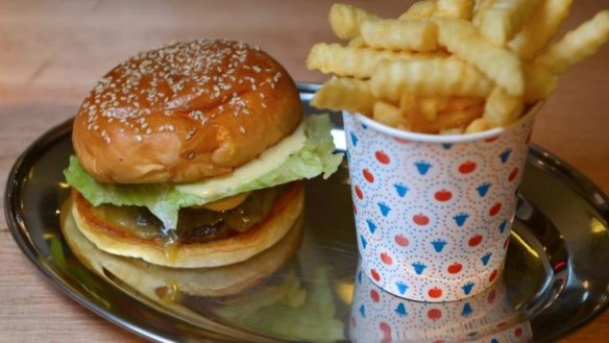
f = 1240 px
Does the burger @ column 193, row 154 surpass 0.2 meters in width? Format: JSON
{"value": false}

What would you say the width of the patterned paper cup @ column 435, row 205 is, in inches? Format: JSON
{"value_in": 3.8}

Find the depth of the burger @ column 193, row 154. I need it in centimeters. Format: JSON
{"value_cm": 56.2}

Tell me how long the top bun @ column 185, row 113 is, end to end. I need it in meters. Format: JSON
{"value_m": 0.107}

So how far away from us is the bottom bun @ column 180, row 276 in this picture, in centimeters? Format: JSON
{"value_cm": 56.2}

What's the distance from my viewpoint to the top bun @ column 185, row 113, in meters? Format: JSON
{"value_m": 0.566}

